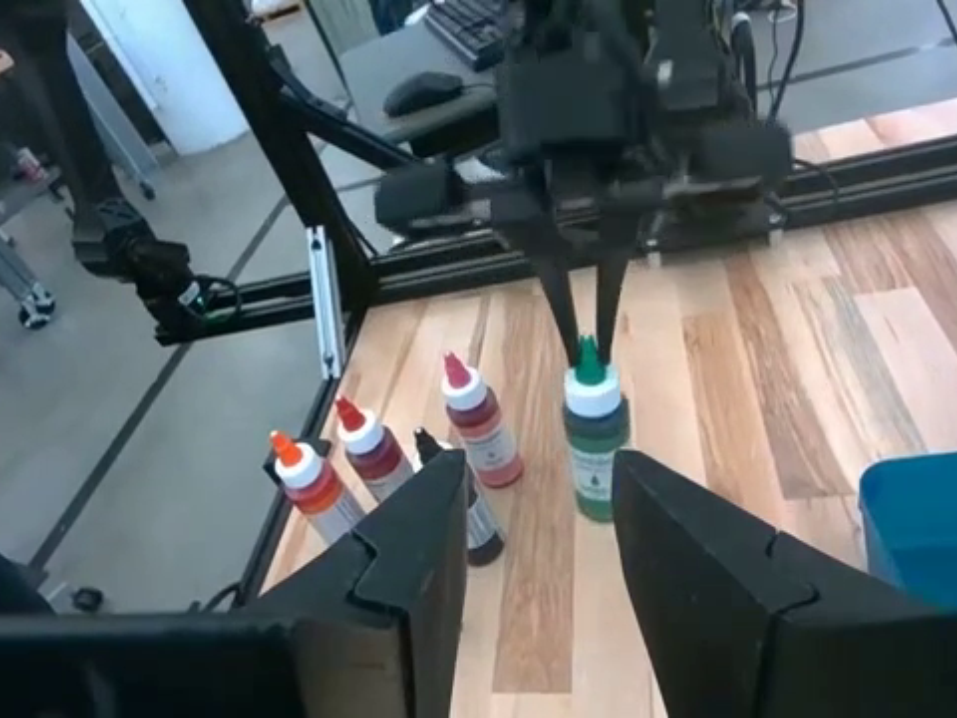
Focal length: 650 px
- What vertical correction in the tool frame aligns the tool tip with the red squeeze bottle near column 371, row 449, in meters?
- down by 0.147 meters
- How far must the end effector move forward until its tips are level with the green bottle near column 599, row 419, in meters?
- 0.193 meters
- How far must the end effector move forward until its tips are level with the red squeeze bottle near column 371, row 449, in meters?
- 0.282 meters
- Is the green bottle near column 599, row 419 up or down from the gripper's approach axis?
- down
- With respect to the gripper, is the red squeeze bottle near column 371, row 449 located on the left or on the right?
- left
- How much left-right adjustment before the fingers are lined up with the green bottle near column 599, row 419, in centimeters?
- right by 4.9 centimeters
